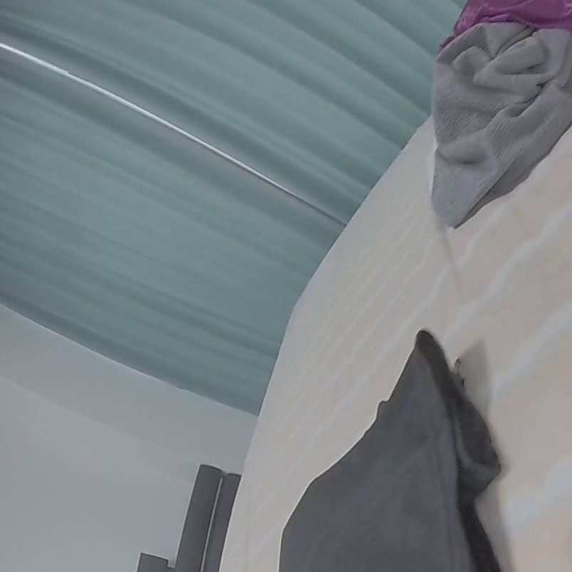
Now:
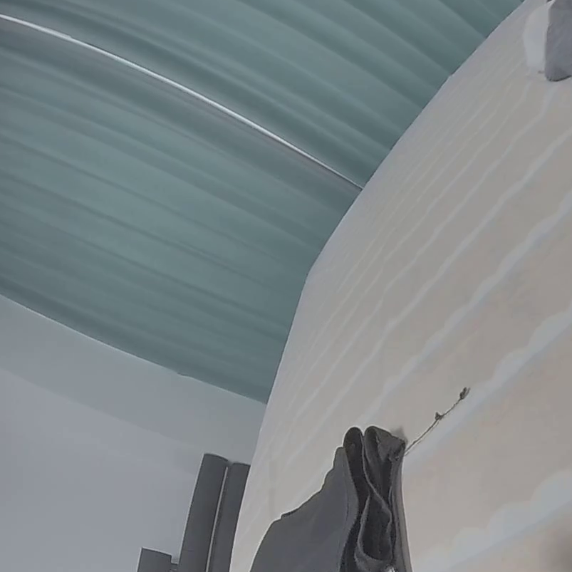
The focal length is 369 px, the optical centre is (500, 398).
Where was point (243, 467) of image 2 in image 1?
[236, 478]
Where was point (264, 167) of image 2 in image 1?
[251, 200]
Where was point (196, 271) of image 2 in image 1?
[191, 294]
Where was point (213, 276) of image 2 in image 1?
[206, 299]
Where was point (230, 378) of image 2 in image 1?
[224, 392]
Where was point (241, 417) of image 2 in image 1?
[233, 429]
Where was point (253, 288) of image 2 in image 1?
[244, 310]
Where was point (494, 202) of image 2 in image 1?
[376, 350]
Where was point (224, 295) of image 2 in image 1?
[216, 316]
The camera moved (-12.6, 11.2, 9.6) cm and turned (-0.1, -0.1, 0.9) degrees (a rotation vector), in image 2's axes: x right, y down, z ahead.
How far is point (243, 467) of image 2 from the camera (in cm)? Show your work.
Same point in image 1: (236, 478)
Lens distortion: too large to triangulate
Depth: about 196.2 cm
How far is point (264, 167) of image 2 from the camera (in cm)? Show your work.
Same point in image 1: (251, 200)
Lens distortion: too large to triangulate
Depth: about 122.9 cm
